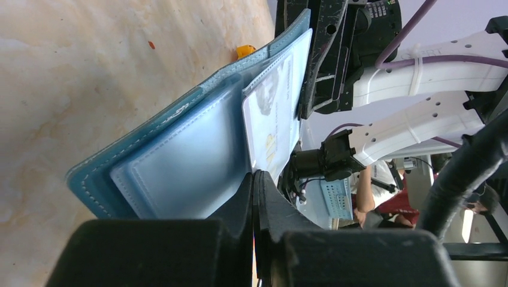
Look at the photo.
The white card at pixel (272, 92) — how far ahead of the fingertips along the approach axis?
Something like 3.3 cm.
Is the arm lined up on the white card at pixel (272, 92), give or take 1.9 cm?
No.
